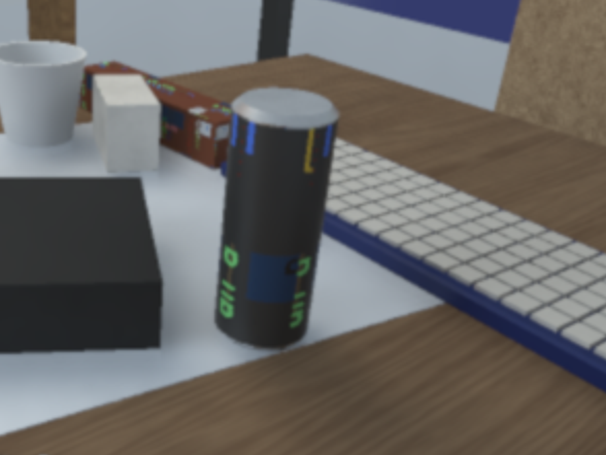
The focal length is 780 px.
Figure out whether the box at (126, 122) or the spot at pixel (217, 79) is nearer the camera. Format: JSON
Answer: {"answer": "box at (126, 122)"}
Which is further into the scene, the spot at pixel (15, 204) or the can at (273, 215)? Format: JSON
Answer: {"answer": "spot at pixel (15, 204)"}
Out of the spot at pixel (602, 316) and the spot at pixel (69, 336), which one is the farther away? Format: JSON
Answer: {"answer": "spot at pixel (602, 316)"}
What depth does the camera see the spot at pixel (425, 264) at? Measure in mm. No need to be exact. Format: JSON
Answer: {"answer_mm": 513}
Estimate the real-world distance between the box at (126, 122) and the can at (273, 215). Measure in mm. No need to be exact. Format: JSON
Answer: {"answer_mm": 266}
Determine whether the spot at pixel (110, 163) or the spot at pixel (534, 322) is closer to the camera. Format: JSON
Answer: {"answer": "spot at pixel (534, 322)"}
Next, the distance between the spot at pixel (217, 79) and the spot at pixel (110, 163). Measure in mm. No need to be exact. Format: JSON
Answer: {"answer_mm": 316}
